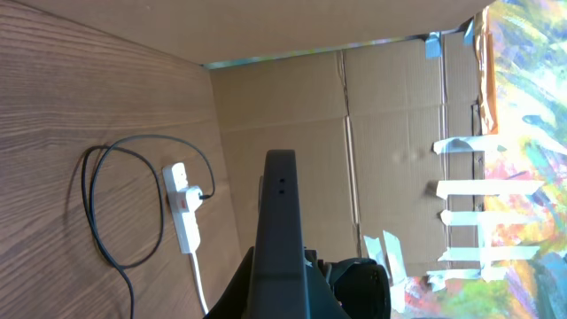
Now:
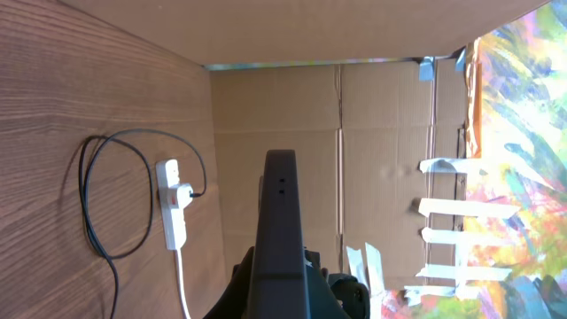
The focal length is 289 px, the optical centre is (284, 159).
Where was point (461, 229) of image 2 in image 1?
[482, 209]
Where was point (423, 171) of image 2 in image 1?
[438, 152]
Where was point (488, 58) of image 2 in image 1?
[499, 27]
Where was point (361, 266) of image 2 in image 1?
[380, 254]
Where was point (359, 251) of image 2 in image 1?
[377, 239]
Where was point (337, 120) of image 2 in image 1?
[344, 108]
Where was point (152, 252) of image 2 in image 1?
[167, 257]
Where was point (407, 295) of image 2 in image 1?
[430, 280]
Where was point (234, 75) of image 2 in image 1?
[234, 72]
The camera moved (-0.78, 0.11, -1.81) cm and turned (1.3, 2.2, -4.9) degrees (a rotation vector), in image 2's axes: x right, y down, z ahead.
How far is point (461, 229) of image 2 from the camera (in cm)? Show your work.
In image 1: (482, 209)
Lens distortion: small
Corrected for the turn = (482, 209) rotated by (-1.3, -2.2, 4.9) degrees = (462, 230)
Disparity in x = 462 - 461 = 1 px, too small to triangulate
Depth: about 100.3 cm
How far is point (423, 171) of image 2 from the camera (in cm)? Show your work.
In image 1: (438, 152)
Lens distortion: small
Corrected for the turn = (438, 152) rotated by (-1.3, -2.2, 4.9) degrees = (424, 171)
Disparity in x = 424 - 423 = 1 px, too small to triangulate
Depth: about 98.2 cm
